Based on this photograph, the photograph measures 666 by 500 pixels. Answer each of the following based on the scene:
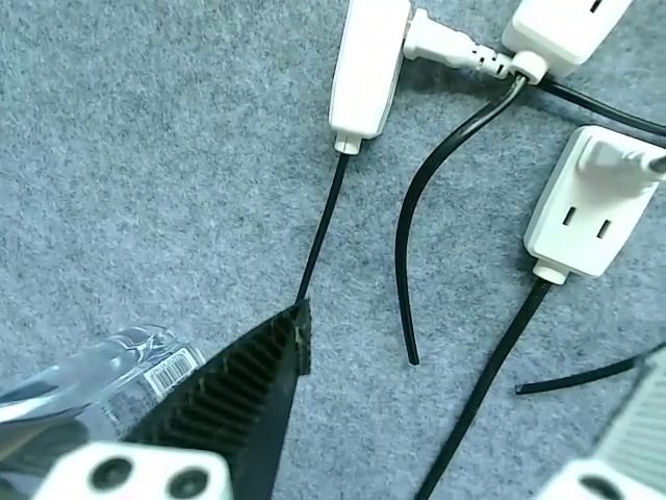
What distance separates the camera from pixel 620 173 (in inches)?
5.44

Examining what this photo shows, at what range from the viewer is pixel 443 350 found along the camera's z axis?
0.202 m

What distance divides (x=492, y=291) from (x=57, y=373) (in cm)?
17.9

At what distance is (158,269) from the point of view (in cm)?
22.9

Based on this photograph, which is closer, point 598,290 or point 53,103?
point 598,290

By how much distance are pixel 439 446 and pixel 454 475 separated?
1.5cm

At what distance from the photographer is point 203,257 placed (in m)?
0.222

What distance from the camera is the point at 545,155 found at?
6.95 inches

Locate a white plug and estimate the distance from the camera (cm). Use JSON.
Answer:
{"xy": [449, 47], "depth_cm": 15.9}

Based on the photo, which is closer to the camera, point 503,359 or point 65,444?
point 65,444

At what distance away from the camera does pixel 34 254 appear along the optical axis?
0.246m

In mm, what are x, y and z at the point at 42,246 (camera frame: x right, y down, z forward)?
(-150, -2, 244)

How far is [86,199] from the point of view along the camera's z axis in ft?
0.760

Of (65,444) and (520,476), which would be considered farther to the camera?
(520,476)

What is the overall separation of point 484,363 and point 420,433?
45 millimetres

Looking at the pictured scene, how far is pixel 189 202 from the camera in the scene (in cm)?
21.8

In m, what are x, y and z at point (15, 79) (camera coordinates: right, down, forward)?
(-0.153, -0.082, 0.227)

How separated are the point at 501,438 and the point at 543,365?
0.038 metres
